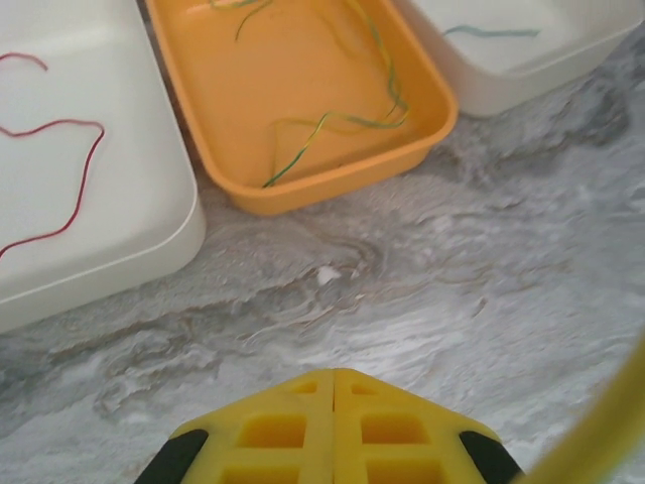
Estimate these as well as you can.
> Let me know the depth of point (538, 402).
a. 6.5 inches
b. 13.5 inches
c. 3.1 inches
b
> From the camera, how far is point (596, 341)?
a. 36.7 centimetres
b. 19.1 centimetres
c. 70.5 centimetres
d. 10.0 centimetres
a
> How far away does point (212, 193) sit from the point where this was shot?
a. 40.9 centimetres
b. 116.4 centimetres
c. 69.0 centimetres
a
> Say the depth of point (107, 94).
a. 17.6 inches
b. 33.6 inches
a
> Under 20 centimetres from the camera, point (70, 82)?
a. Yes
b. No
b
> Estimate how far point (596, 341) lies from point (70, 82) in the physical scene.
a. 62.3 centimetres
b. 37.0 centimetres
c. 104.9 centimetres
a
